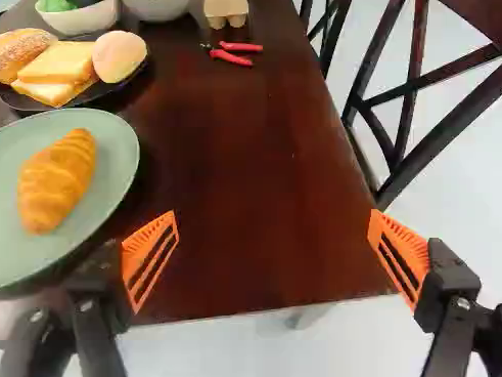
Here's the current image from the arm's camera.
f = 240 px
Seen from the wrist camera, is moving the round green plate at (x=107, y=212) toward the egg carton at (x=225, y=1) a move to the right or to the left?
right

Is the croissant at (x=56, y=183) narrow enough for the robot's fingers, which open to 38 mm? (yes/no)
No

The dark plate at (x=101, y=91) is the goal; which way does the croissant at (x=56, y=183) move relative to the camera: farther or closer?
farther

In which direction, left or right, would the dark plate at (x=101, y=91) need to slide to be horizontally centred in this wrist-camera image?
right

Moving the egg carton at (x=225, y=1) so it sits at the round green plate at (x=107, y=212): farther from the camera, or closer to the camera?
closer

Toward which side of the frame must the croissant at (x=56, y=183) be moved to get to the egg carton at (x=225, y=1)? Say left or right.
right

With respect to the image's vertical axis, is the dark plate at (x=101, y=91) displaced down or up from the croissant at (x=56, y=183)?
up

